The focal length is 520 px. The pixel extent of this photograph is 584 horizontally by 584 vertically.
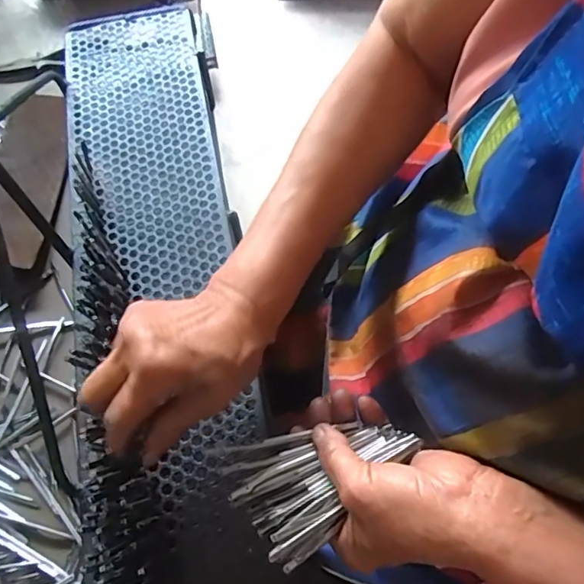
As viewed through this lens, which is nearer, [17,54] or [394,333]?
[394,333]

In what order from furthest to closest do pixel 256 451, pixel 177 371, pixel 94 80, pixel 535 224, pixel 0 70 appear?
pixel 0 70 → pixel 94 80 → pixel 256 451 → pixel 177 371 → pixel 535 224

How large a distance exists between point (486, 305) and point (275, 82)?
141.8 centimetres

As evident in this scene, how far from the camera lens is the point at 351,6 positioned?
153.0cm

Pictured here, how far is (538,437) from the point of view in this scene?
27.2cm

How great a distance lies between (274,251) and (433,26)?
15.6cm

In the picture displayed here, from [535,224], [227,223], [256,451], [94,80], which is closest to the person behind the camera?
[535,224]

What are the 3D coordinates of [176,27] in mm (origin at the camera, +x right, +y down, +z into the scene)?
(-133, -302, 602)

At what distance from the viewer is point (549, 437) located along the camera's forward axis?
27.0cm

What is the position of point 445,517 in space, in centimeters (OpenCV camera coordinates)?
(7.8, 11.6, 26.8)

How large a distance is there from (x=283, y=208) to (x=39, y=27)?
1.969ft

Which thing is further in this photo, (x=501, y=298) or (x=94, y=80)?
(x=94, y=80)

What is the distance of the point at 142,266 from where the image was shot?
458 mm

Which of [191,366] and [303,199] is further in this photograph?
[303,199]

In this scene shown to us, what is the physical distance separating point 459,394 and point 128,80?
0.468 metres

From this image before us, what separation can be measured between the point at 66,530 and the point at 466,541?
33.5cm

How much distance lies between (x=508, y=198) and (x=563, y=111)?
0.131 feet

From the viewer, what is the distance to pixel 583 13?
21.1 cm

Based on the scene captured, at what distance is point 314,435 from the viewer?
1.101 ft

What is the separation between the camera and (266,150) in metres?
1.400

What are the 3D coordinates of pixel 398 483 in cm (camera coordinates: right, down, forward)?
(5.7, 10.4, 28.4)

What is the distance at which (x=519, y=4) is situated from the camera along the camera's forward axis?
0.242 metres

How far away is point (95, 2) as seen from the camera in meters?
0.766
